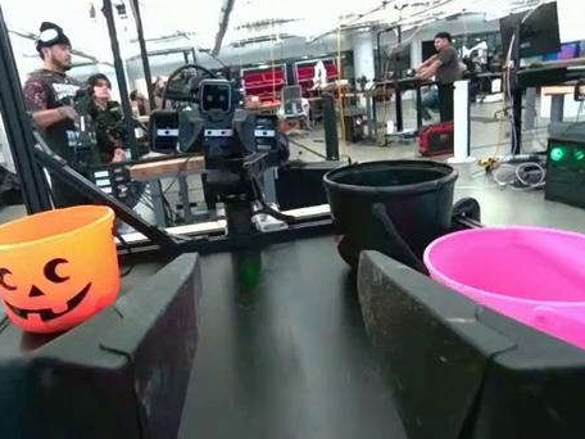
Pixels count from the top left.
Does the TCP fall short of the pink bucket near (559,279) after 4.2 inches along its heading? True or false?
True
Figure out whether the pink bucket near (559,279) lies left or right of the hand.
Right
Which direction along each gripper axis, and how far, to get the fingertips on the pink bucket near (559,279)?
10.9 inches right, then 5.3 inches down, then 8.9 inches forward
